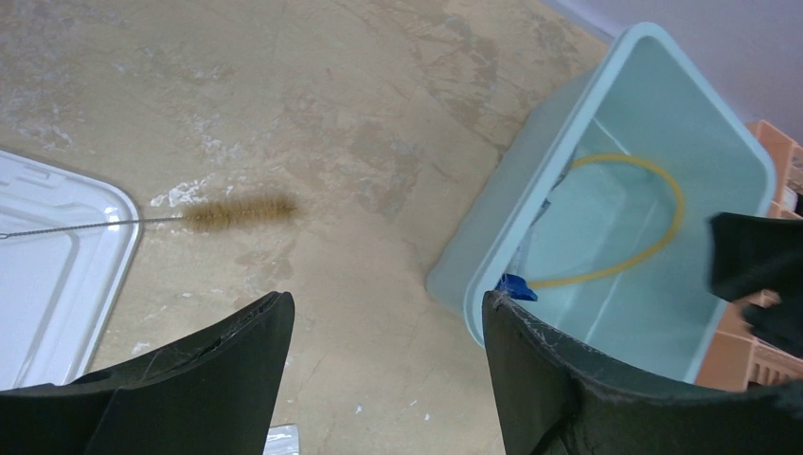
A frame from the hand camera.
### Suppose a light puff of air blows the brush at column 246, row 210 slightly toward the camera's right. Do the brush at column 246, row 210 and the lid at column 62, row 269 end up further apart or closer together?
further apart

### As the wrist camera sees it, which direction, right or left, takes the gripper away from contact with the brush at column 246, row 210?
right

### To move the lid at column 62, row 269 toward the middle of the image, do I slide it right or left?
right

